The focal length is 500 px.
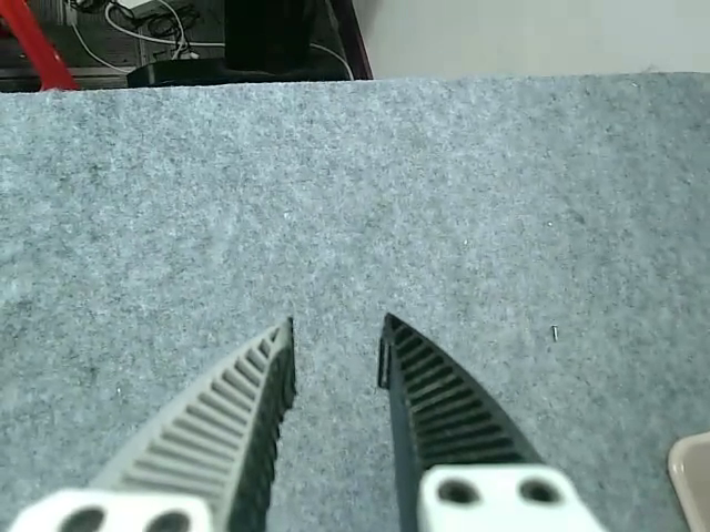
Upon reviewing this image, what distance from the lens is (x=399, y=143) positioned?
304 mm

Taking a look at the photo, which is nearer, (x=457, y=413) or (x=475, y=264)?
(x=457, y=413)

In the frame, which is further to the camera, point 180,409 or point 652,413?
point 652,413

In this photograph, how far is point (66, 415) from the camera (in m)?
0.217

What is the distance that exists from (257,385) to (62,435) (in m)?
0.157

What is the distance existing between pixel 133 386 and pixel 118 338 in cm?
2.3

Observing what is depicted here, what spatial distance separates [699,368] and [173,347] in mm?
301

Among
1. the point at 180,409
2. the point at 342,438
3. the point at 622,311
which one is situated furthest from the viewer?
the point at 622,311

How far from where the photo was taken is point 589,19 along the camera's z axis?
53.5 cm

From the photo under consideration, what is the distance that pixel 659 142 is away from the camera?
353 mm

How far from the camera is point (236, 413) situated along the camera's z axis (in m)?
0.097

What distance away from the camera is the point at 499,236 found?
29.8 cm

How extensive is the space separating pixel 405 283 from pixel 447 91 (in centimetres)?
13.4

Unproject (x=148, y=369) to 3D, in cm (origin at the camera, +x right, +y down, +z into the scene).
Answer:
(-9.4, 4.6, 22.9)

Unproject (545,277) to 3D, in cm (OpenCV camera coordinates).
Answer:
(11.3, 0.5, 29.7)

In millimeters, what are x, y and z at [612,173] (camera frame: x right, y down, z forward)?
(173, -63, 335)

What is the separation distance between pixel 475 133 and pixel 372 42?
2.579ft

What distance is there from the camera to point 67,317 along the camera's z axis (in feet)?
0.747

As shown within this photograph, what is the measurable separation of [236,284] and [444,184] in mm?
137

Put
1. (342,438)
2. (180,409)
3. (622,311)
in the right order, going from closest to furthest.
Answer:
(180,409) < (342,438) < (622,311)

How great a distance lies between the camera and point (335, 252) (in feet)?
0.885

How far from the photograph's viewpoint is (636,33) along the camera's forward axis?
0.488 meters
